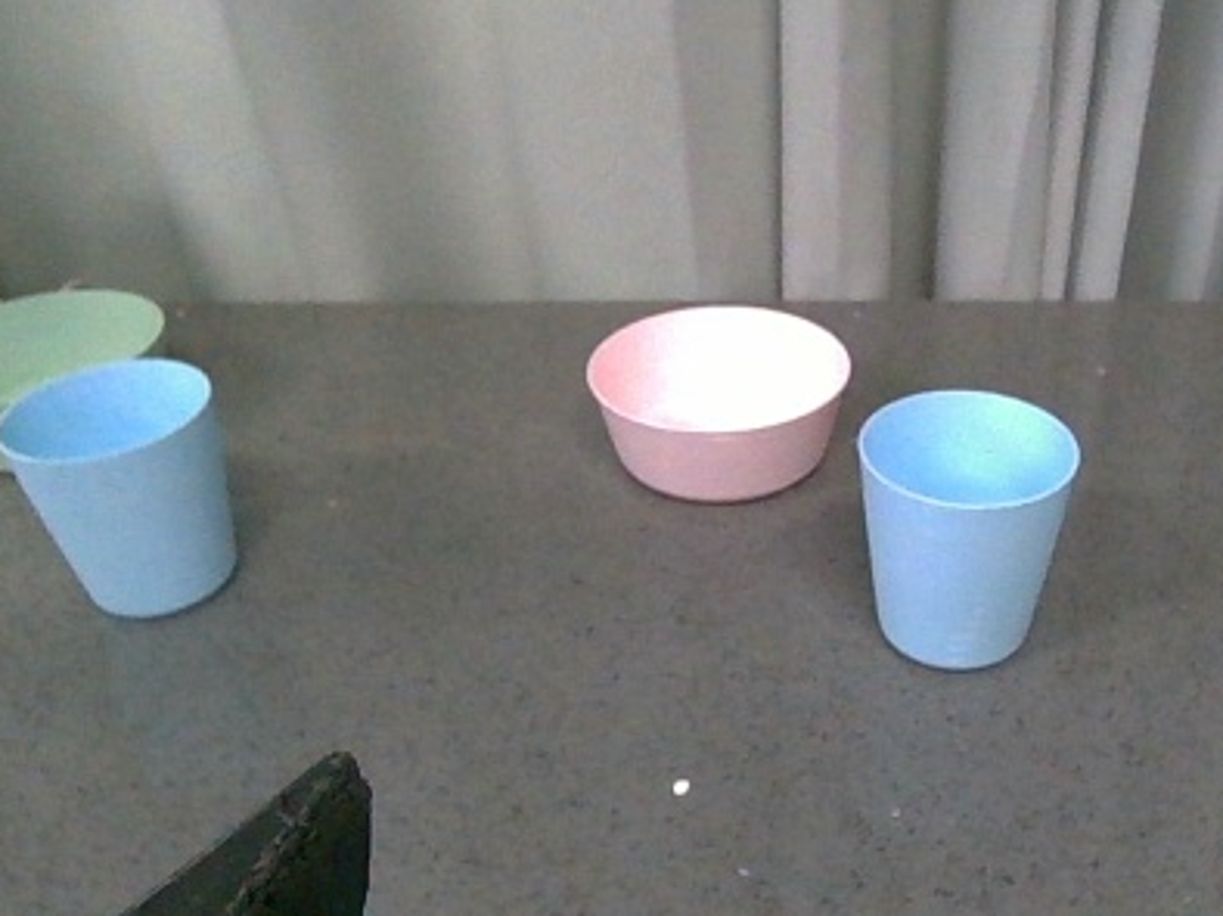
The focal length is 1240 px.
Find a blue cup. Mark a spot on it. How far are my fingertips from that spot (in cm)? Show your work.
Where the fingertips would meet: pixel (870, 783), depth ≈ 10.0 cm
Blue cup: pixel (970, 473), depth ≈ 47.8 cm
Ahead = object depth − fingertip depth = 47.8 − 10.0 = 37.8 cm
Right of the fingertips ≈ 6.8 cm
Down from the fingertips ≈ -3.5 cm
Total distance = √(ahead² + right² + down²) = √(37.8² + 6.8² + (-3.5)²) = 38.6 cm
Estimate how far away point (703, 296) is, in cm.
74.7
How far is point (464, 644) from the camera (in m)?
0.480
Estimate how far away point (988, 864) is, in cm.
38.7
